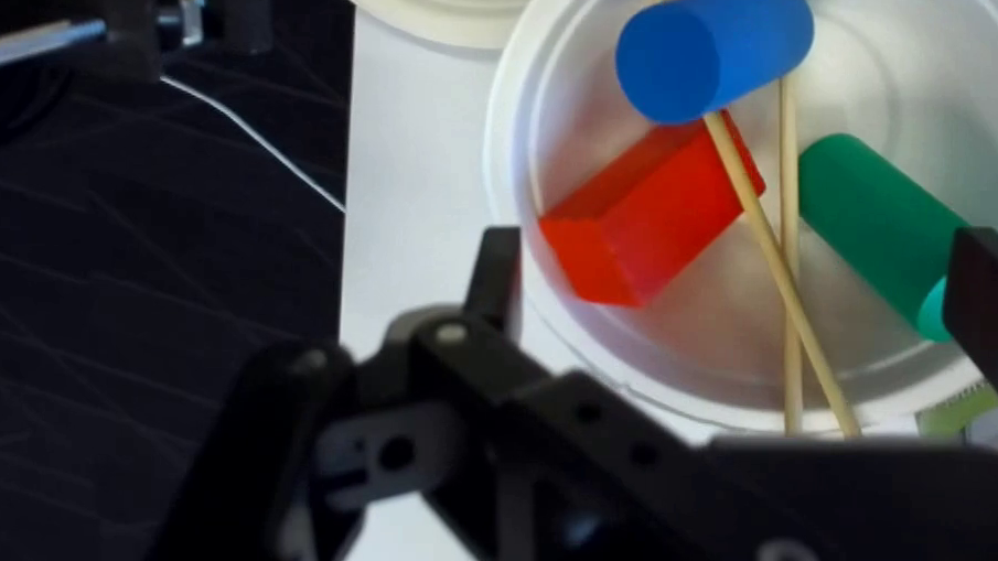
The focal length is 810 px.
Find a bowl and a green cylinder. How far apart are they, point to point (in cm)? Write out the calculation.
Bowl: at (950, 68), depth: about 22.9 cm
Green cylinder: at (870, 212), depth: about 21.6 cm
Offset across the image: about 4.8 cm
Depth offset = 22.9 - 21.6 = 1.3 cm
Total distance = sqrt(offset across the image^2 + depth offset^2) = sqrt(4.8^2 + 1.3^2) = 5.0 cm
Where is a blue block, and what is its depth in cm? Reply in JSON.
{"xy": [709, 44], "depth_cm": 18.3}
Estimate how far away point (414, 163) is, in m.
0.29
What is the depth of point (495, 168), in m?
0.22
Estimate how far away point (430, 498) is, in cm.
11.6
